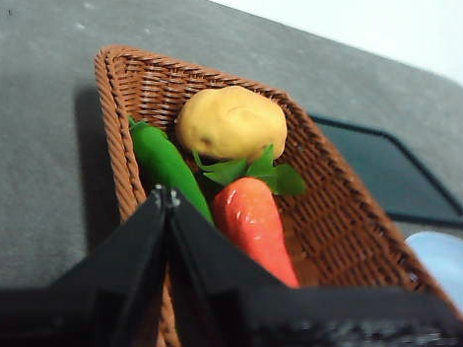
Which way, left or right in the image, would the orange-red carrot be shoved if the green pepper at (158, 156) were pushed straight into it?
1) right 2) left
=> 1)
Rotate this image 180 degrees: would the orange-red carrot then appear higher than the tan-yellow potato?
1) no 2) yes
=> 2)
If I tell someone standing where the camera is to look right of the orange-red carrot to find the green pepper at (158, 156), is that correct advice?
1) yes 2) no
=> 2)
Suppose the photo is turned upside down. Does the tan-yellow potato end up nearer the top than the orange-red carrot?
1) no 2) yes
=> 1)
